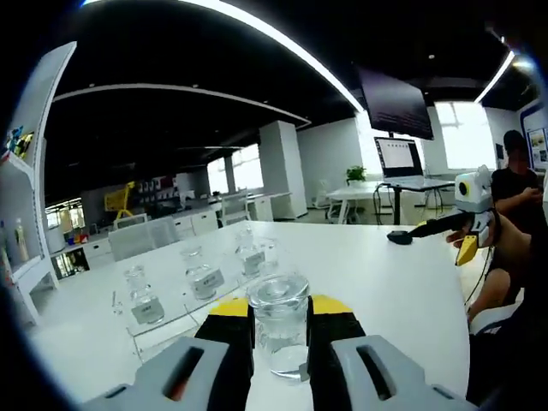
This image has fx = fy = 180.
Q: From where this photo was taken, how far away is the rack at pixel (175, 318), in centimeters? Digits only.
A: 20.5
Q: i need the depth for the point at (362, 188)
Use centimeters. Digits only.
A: 233.8
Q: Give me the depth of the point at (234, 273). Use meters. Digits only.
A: 0.320
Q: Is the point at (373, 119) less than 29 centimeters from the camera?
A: no
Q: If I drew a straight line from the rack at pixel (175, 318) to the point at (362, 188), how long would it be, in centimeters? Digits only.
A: 254.4
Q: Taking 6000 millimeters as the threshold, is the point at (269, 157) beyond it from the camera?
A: no
